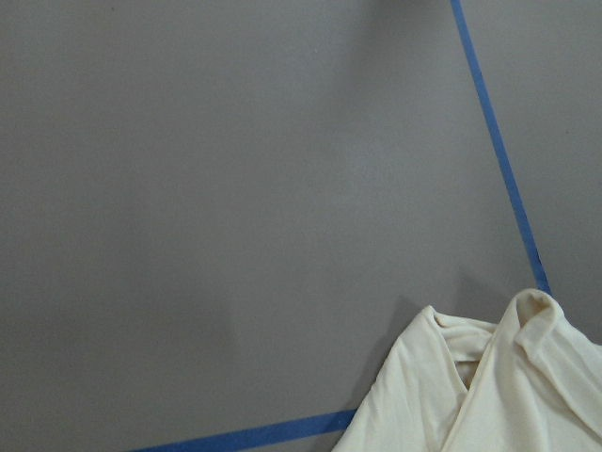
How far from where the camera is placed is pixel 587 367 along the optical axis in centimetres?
26.6

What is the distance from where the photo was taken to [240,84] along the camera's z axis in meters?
0.279

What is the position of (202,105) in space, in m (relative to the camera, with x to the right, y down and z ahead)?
(-0.061, -0.075, 0.268)

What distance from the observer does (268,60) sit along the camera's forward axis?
0.950 feet

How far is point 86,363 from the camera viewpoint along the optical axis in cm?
21.4

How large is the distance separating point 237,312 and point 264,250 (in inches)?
1.51

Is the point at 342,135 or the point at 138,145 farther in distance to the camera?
the point at 342,135

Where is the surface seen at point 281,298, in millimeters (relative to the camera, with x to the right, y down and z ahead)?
(-11, 40, 246)

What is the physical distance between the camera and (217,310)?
0.236m

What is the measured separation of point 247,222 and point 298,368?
86mm

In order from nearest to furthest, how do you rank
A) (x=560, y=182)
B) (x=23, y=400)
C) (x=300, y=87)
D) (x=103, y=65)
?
(x=23, y=400) → (x=103, y=65) → (x=300, y=87) → (x=560, y=182)

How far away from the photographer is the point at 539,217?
1.009 feet

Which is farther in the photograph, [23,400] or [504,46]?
[504,46]

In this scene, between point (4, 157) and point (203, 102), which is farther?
point (203, 102)

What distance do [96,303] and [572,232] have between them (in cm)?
31.2

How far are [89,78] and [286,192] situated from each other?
0.132m

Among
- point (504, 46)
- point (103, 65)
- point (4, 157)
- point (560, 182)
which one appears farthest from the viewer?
point (504, 46)

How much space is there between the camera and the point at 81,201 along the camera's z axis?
235 millimetres

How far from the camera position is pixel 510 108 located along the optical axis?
33.2cm

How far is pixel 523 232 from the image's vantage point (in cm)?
30.0

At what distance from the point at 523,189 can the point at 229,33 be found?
0.755ft

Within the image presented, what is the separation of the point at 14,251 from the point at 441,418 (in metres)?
0.239

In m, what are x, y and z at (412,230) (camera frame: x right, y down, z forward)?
(0.071, 0.001, 0.280)
